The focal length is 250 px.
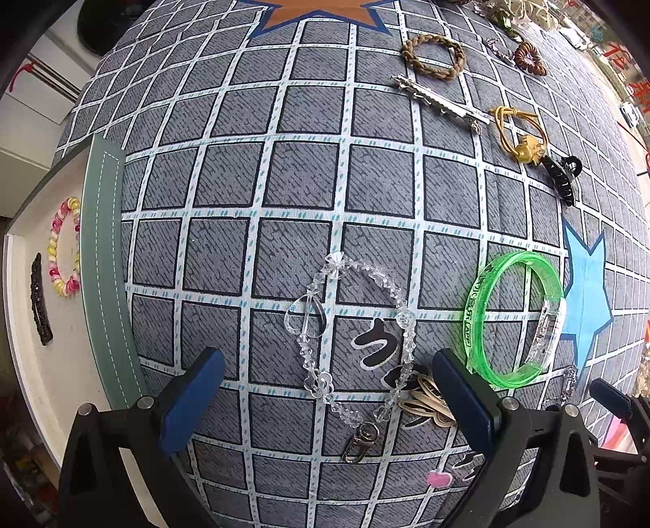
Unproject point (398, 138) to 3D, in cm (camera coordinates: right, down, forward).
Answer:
(3.9, -7.6, 11.7)

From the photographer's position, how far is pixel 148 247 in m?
0.116

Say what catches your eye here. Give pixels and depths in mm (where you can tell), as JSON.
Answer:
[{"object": "black clip", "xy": [41, 301]}, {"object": "silver clip", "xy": [441, 100], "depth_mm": 114}, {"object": "brown scrunchie", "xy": [528, 59]}, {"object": "green bangle", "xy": [514, 319]}, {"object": "braided brown ring", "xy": [433, 57]}, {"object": "pink-yellow bead bracelet", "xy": [63, 248]}]

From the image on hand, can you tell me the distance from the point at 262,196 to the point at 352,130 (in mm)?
60

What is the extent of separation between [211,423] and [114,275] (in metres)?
0.103

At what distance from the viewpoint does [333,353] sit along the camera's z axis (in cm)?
11.6

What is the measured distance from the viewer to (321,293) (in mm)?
117

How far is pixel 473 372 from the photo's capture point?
0.117 meters

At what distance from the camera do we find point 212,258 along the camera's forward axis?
0.117 meters

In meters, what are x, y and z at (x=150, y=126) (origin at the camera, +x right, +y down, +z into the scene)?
(-0.122, -0.104, 0.117)

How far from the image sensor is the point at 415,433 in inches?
4.56

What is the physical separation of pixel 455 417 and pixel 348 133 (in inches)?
5.63

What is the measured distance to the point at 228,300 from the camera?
0.381 ft

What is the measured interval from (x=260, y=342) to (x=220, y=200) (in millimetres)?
75

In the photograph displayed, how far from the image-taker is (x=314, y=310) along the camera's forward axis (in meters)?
0.116
